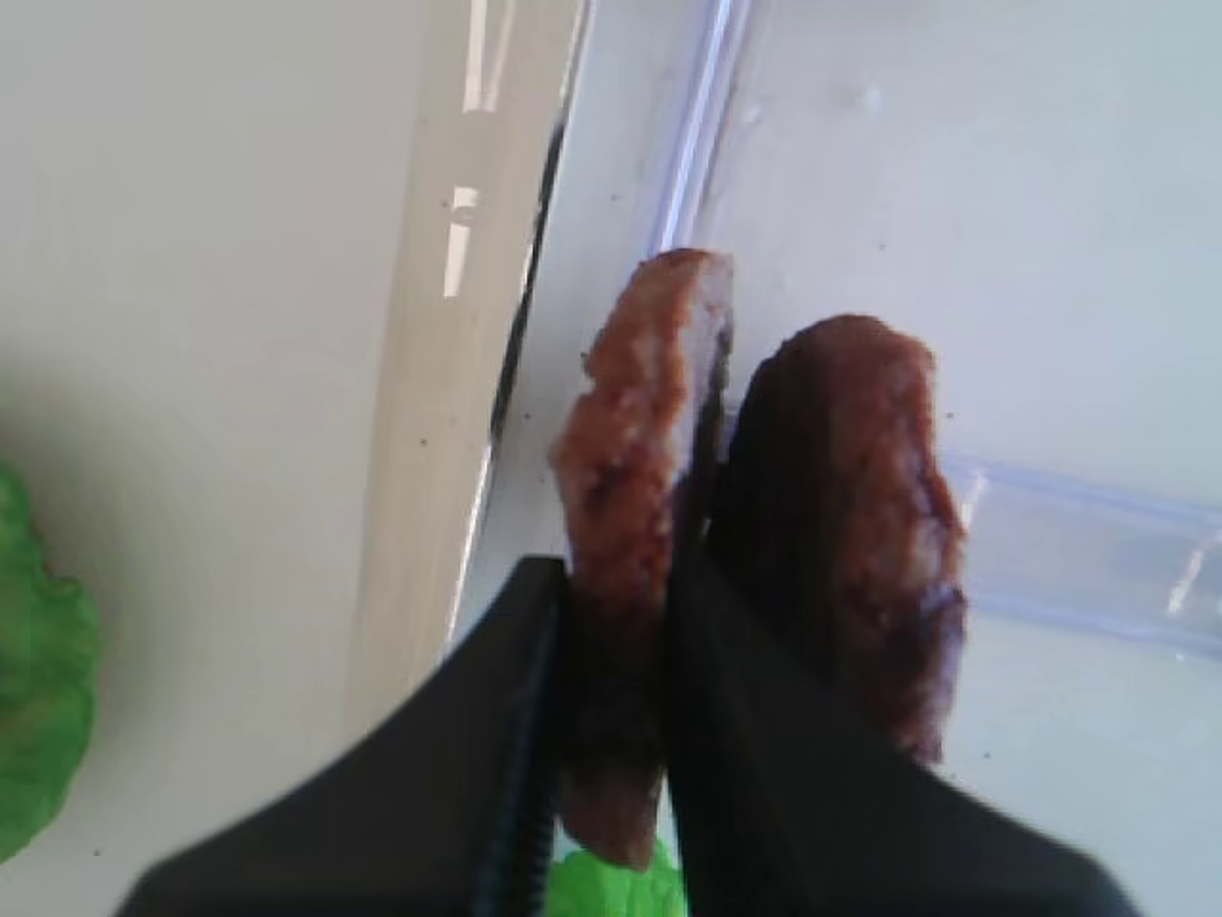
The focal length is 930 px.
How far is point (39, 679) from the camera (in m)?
0.18
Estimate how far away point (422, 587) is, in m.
0.20
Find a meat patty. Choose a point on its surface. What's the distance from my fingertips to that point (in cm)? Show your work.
Where the fingertips would meet: pixel (613, 619), depth ≈ 12.2 cm
Meat patty: pixel (634, 449), depth ≈ 10.6 cm
Forward = object depth - fingertip depth = 10.6 - 12.2 = -1.6 cm
Right of the fingertips ≈ 0.3 cm
Down from the fingertips ≈ -2.3 cm
Straight-line distance = √(forward² + right² + down²) = √((-1.6)² + 0.3² + (-2.3)²) = 2.8 cm
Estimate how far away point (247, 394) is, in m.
0.19
